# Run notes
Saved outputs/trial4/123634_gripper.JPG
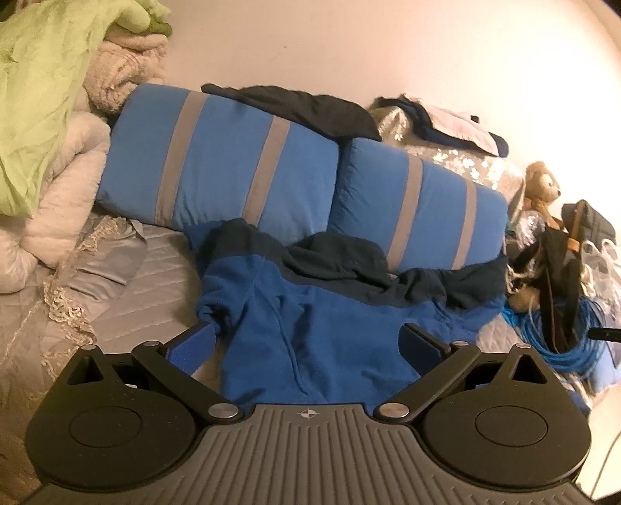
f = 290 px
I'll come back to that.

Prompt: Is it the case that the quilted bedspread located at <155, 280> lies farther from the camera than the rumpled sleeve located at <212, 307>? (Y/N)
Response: Y

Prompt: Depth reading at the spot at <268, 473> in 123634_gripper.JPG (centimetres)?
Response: 4.2cm.

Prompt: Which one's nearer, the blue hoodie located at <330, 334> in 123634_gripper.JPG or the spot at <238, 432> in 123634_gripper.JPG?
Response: The spot at <238, 432> in 123634_gripper.JPG is nearer the lens.

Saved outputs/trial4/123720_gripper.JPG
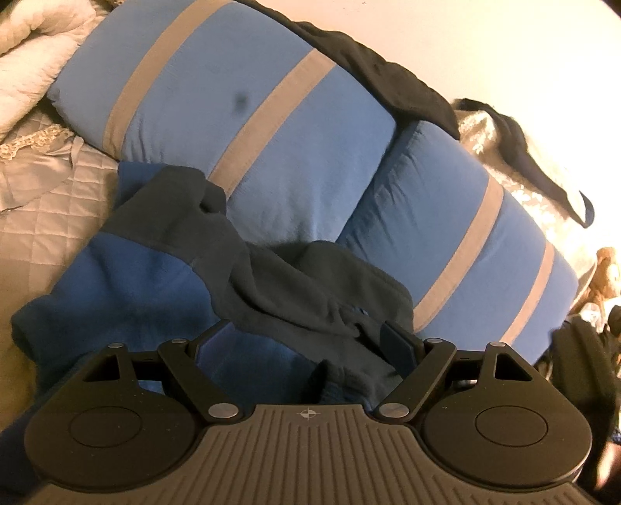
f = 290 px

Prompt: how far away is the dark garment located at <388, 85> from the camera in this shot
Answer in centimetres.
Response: Depth: 40.4cm.

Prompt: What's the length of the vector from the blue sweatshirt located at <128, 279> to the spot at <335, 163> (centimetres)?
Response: Somewhere around 30.3cm.

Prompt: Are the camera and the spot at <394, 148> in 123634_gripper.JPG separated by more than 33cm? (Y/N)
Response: Y

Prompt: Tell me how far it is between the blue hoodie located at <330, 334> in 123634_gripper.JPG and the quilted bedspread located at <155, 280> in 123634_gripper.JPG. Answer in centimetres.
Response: Looks like 31.2cm.

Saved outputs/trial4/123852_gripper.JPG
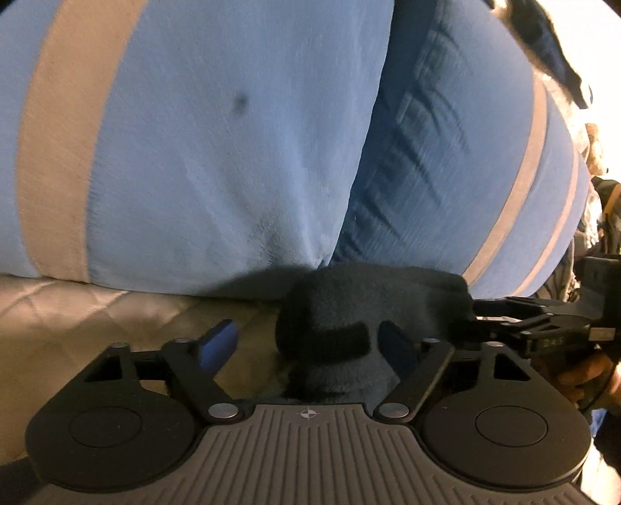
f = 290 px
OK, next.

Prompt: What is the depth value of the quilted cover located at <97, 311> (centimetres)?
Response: The camera is 15.2cm from the quilted cover located at <97, 311>.

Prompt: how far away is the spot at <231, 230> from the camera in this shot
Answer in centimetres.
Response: It's roughly 15.9cm from the lens.

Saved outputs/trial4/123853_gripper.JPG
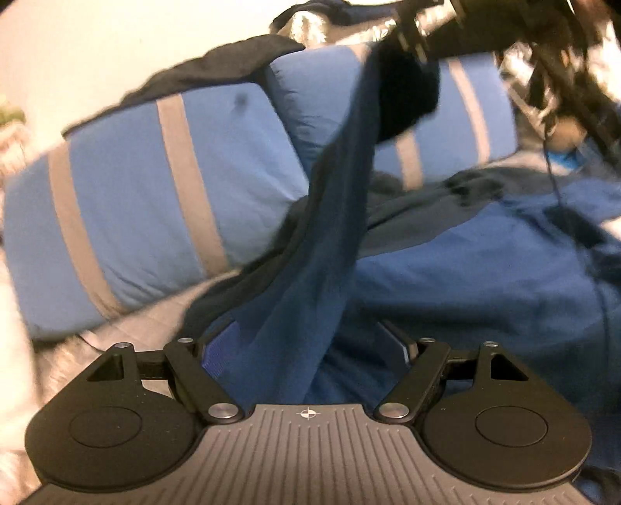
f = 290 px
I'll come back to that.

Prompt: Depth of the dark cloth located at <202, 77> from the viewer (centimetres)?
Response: The camera is 38.7cm from the dark cloth located at <202, 77>.

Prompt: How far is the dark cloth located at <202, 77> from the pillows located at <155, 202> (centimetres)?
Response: That's roughly 22.7cm.

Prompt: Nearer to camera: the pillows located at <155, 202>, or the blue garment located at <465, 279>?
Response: Closer: the blue garment

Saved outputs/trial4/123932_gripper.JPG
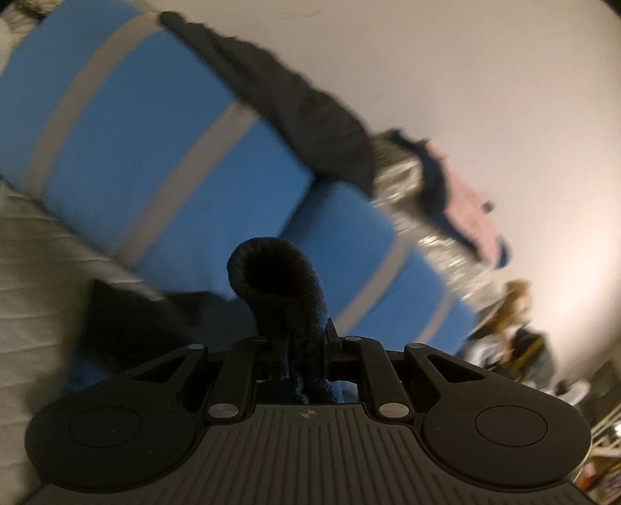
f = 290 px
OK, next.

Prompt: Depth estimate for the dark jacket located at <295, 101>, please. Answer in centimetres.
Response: Somewhere near 41.9cm.

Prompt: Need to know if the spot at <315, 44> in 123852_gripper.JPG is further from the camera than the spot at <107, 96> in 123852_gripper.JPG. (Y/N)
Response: Y

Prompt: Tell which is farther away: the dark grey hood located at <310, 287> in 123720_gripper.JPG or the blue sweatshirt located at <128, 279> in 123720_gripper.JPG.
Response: The dark grey hood is the farther one.

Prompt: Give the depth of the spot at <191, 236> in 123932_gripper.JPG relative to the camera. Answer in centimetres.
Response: Roughly 37.8cm.

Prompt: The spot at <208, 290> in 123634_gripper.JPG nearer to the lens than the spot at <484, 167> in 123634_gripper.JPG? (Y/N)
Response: Y

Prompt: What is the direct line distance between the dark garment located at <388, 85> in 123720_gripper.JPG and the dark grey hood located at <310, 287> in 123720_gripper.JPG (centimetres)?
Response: About 35.6cm.

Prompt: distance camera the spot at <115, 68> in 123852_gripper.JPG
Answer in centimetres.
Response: That's 8.3cm.

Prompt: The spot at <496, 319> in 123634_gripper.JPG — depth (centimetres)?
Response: It's roughly 67.9cm from the lens.

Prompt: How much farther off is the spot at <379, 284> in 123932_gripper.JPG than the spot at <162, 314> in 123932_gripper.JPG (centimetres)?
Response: Just about 15.1cm.

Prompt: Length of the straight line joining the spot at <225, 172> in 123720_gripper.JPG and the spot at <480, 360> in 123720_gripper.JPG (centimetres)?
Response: Somewhere around 35.9cm.

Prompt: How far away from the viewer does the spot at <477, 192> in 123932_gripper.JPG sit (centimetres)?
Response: Estimated at 76.7cm.

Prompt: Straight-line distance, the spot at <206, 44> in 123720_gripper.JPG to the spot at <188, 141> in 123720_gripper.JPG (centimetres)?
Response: Somewhere around 14.9cm.

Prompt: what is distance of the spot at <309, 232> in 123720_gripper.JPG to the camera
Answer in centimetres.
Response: 39.5cm or so.

